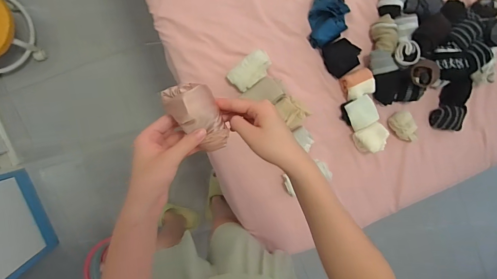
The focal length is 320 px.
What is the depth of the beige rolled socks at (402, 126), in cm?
79.1
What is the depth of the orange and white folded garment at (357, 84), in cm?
76.9
